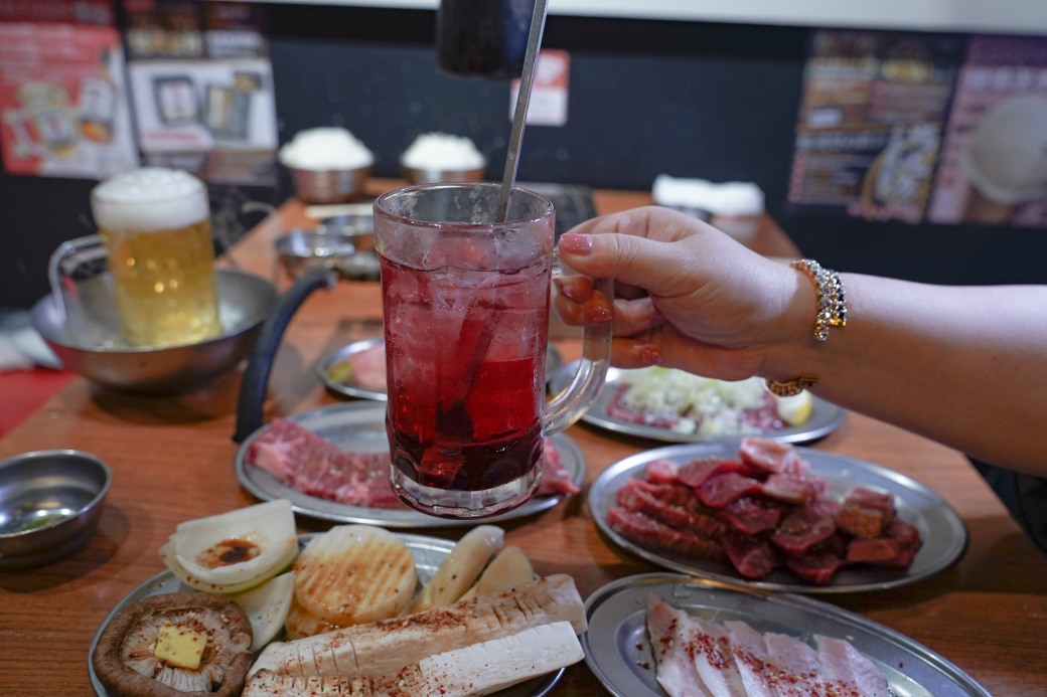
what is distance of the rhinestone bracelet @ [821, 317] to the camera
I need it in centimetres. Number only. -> 62.3
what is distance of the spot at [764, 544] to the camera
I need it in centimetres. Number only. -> 60.8
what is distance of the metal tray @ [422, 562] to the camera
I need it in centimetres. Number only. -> 59.5
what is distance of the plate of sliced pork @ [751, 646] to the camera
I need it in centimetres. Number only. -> 54.3
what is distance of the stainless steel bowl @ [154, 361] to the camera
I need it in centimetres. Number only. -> 71.8
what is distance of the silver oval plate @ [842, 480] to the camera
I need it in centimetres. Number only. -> 69.3
